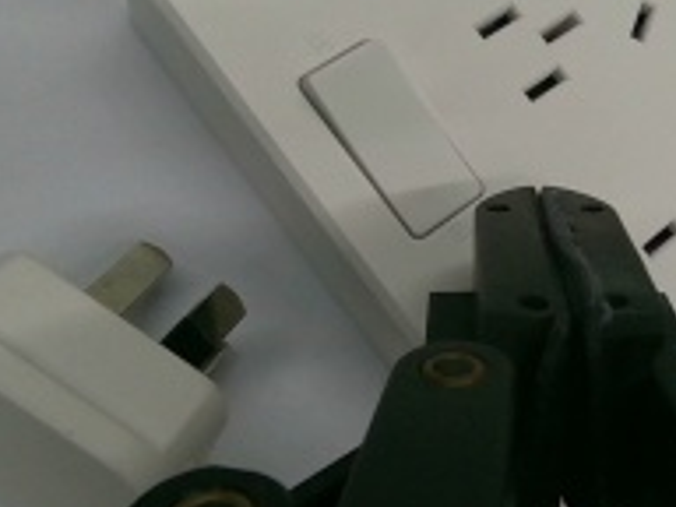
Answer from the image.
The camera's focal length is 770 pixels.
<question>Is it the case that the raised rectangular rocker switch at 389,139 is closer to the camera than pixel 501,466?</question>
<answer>nope</answer>
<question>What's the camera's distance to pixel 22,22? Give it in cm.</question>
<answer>13.8 centimetres</answer>
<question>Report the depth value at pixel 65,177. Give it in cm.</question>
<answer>13.4 centimetres</answer>
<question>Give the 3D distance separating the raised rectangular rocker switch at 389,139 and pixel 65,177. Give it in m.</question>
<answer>0.055 metres</answer>
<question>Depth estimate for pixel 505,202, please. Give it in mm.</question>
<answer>109 millimetres</answer>
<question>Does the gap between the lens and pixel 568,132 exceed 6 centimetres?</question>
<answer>yep</answer>
